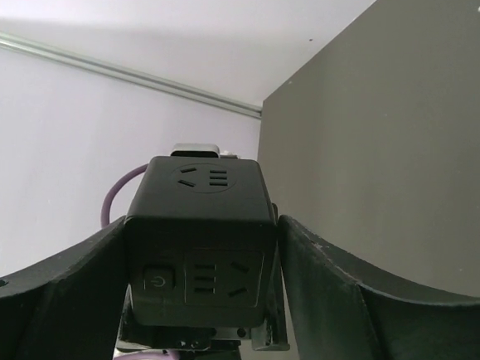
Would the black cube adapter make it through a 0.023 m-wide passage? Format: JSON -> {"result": false}
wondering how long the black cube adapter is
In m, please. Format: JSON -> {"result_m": 0.078}
